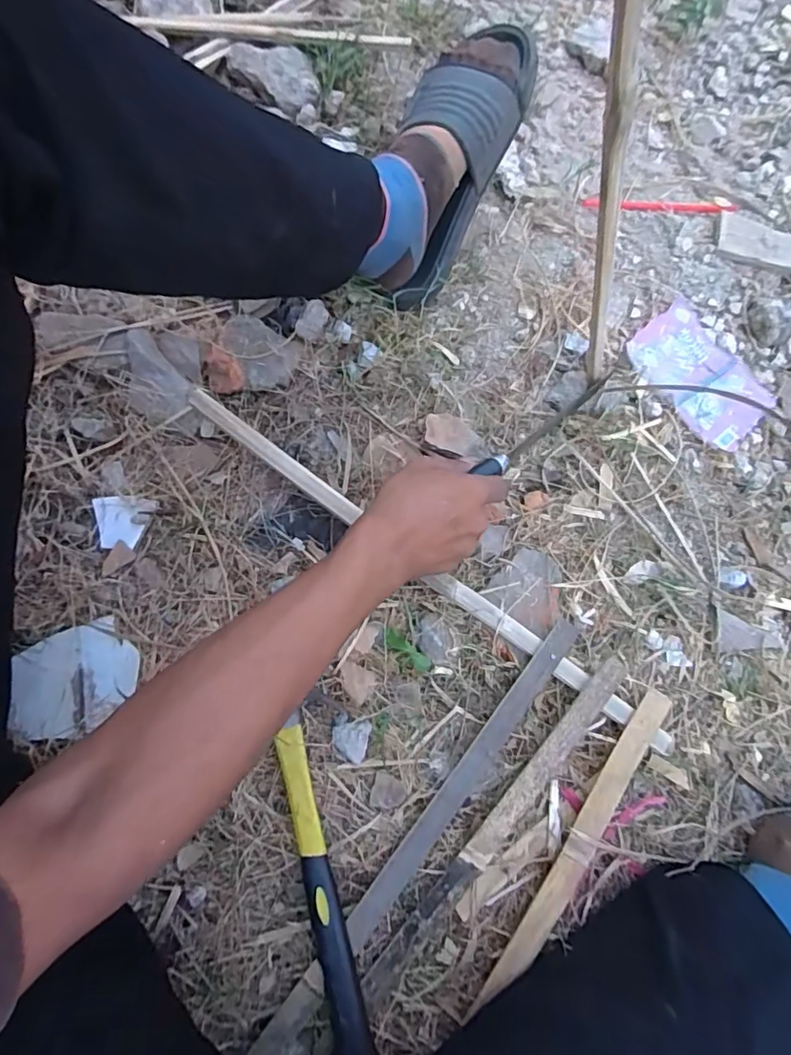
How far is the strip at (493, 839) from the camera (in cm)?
42.0
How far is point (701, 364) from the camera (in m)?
0.57
